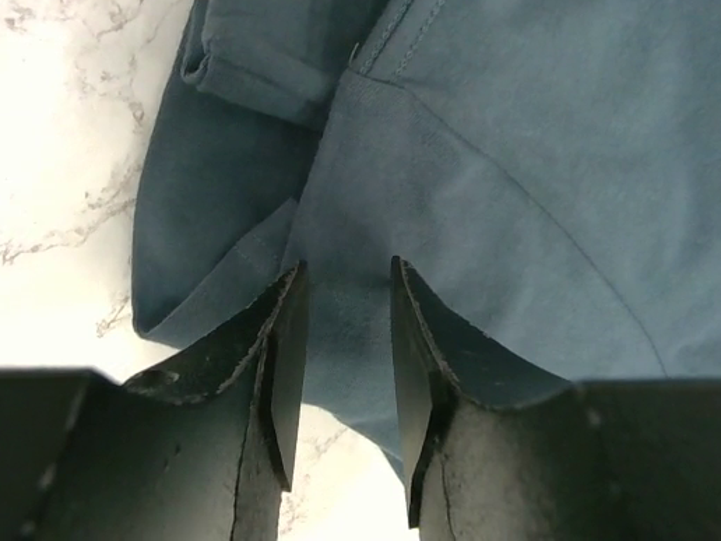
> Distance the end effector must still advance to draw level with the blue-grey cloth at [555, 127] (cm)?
Approx. 3.9 cm.
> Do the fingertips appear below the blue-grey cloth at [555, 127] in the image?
Yes.
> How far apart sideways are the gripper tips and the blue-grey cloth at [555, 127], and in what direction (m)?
My estimate is 0.061 m right.
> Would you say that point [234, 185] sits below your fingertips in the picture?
No.
